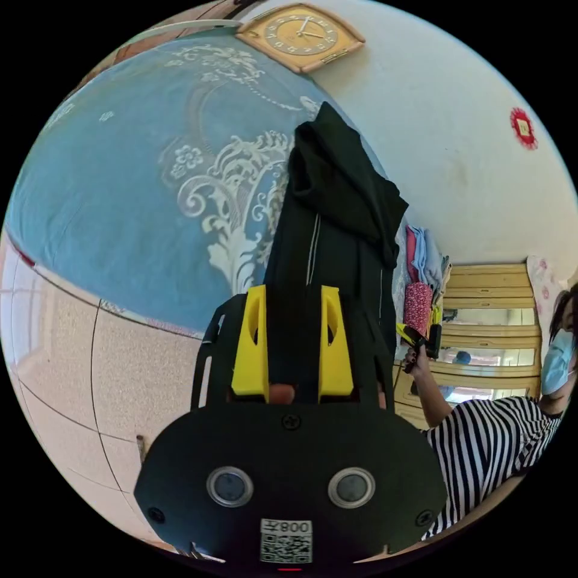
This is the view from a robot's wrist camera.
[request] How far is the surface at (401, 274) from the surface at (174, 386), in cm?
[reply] ~132.3 cm
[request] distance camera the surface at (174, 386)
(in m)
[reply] ~0.582 m
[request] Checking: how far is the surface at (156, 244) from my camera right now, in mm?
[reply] ~150 mm
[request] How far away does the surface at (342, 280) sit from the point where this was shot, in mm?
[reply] ~382 mm
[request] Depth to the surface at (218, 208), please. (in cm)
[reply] ~19.9 cm
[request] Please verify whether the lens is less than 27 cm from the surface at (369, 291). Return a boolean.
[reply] false
